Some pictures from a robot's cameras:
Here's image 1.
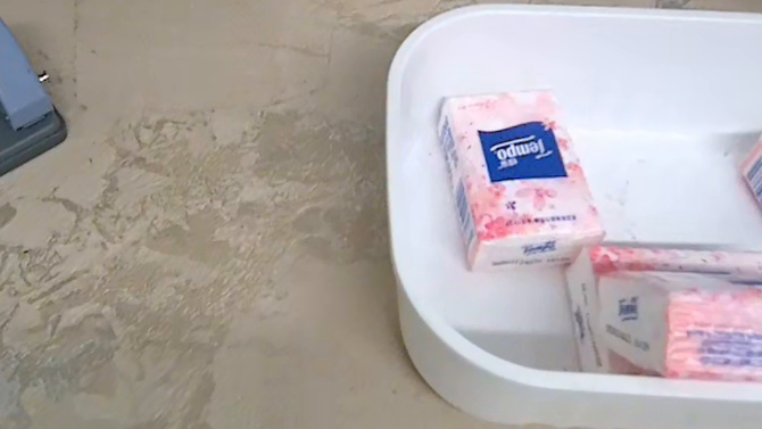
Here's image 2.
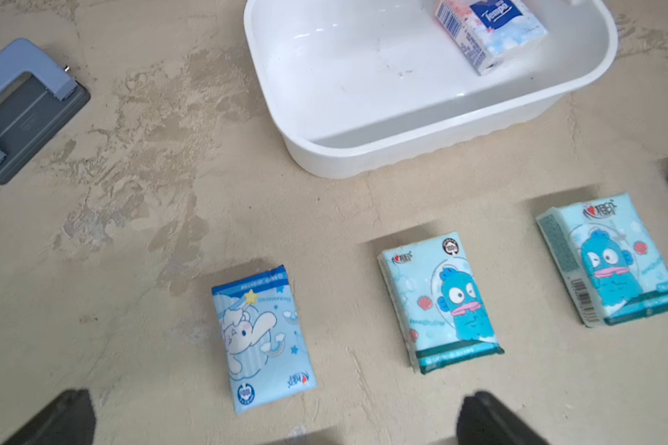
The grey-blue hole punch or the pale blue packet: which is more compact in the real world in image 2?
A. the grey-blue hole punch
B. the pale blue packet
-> B. the pale blue packet
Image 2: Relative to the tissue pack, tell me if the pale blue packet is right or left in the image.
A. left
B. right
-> A. left
